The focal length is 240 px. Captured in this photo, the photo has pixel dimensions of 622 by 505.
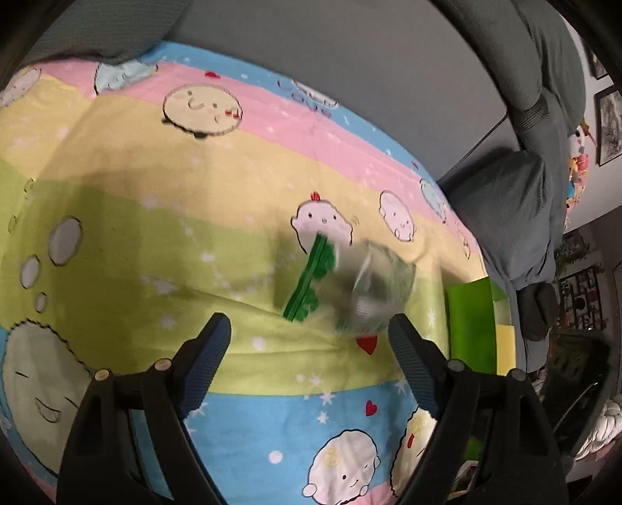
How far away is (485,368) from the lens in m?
0.23

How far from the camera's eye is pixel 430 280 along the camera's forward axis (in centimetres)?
31.5

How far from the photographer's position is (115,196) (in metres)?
0.13

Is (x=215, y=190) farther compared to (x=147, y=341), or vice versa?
(x=215, y=190)

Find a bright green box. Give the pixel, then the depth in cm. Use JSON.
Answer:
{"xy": [470, 323], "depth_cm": 27.4}

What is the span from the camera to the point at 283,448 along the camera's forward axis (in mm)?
136

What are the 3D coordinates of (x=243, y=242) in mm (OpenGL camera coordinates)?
(-54, 9, -183)

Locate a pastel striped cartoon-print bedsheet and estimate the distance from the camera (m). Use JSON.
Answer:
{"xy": [156, 218], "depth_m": 0.147}

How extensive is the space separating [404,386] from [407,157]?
45.5 centimetres

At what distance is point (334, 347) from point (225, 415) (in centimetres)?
10.5

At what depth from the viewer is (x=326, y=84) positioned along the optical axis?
14.36 inches

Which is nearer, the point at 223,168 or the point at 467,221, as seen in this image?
the point at 223,168

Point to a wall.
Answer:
[604, 184]

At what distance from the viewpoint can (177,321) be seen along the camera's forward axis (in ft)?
0.44

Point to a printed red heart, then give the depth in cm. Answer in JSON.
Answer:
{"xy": [367, 344], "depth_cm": 21.1}

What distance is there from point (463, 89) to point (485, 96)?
79 mm

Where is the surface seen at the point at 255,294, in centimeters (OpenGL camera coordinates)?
(-4.2, -3.0, -17.2)

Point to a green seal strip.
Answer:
(304, 283)

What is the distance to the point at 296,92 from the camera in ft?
1.08

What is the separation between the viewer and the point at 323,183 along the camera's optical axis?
0.27m

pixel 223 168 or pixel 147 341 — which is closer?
pixel 147 341

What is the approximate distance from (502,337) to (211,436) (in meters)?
0.52
